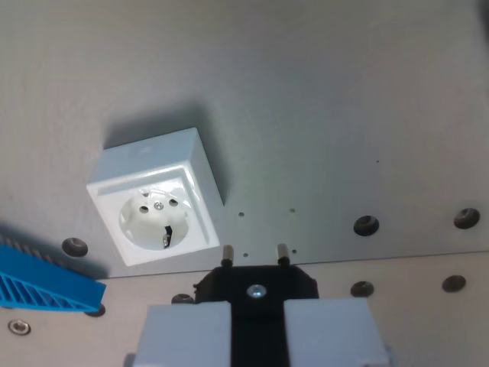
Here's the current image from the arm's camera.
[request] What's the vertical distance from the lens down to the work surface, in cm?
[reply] 27.0
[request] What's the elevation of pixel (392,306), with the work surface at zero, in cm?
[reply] 0.0
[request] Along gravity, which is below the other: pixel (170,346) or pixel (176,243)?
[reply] pixel (176,243)
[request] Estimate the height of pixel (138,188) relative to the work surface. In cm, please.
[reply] 4.9
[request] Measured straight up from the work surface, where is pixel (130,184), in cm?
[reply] 4.7
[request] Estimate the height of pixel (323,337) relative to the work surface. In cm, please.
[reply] 20.0
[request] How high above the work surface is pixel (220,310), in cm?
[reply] 19.2
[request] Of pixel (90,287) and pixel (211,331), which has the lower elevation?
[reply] pixel (90,287)
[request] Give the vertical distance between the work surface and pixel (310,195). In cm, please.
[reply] 0.0
